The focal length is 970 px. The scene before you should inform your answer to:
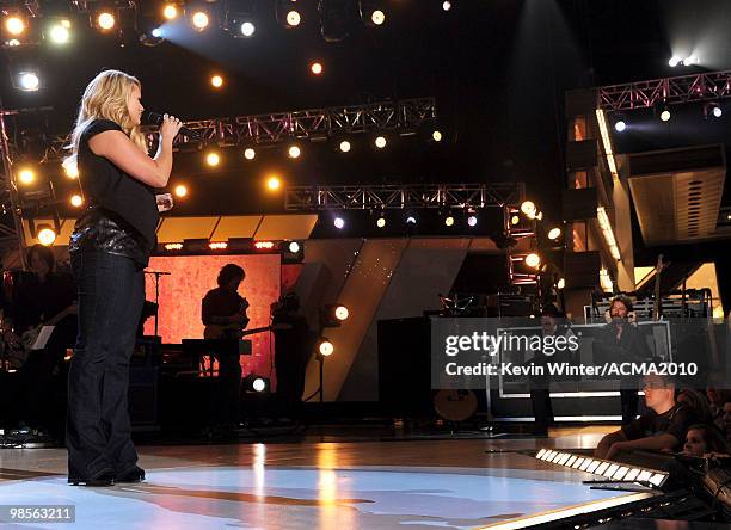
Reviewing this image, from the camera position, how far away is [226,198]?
16.4 meters

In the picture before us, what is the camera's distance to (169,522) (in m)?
2.12

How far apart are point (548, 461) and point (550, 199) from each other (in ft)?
35.9

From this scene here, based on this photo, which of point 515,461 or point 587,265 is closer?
point 515,461

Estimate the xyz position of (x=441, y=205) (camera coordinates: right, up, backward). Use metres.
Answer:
(1.15, 0.90, -14.77)

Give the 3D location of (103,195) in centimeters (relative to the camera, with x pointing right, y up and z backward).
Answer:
(-77, 21, -286)

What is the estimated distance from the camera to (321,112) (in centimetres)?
1402

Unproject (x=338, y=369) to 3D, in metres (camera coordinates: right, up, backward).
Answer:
(-0.36, -1.42, -13.18)

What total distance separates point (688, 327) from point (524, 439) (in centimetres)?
250

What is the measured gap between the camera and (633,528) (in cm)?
206

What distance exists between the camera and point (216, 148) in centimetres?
1436

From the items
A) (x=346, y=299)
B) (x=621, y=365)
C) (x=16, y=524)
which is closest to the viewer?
(x=16, y=524)

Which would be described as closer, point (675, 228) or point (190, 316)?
point (190, 316)

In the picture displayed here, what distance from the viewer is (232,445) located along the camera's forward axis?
6.03 meters

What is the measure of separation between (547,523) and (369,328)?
438 inches

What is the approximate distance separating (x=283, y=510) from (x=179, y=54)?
1367 cm

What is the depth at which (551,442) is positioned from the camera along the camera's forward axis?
21.2ft

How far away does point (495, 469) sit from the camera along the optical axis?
12.6ft

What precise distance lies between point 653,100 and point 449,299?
25.0ft

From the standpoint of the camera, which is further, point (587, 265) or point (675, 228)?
point (675, 228)

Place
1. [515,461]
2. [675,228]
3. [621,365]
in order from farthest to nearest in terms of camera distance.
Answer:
[675,228] → [621,365] → [515,461]

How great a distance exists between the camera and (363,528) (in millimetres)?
2039

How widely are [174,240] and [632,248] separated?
13.5 m
